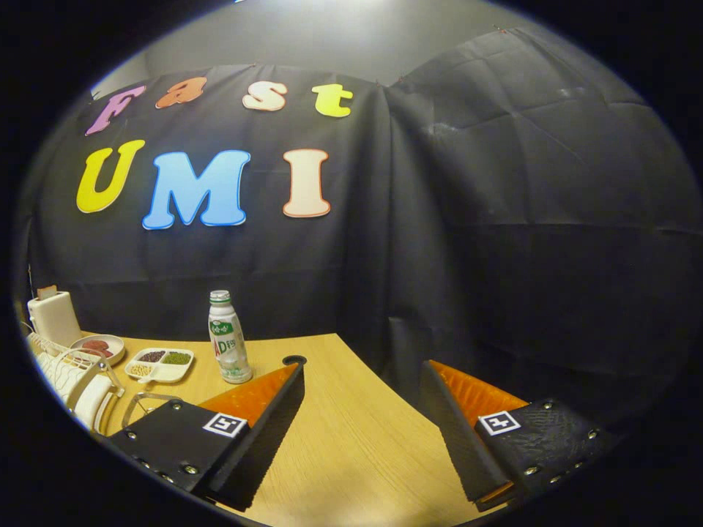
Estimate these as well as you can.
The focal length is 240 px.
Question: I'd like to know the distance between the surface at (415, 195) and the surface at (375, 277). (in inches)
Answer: 14.6 inches

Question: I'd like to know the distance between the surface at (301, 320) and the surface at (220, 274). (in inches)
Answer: 12.7 inches

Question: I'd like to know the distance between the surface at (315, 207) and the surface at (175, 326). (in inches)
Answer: 25.8 inches

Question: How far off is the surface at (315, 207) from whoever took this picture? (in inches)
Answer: 31.5 inches

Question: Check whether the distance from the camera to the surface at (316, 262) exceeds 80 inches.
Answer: No

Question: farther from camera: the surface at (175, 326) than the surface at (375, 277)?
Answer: No

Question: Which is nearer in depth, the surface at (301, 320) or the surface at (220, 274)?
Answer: The surface at (220, 274)

